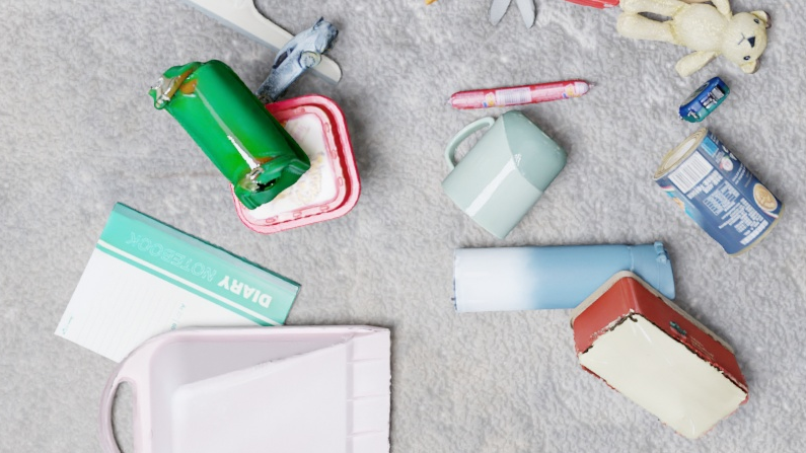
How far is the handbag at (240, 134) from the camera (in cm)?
77.0
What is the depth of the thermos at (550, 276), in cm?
92.5
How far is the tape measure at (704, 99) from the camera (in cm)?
92.7
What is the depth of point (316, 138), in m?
0.834
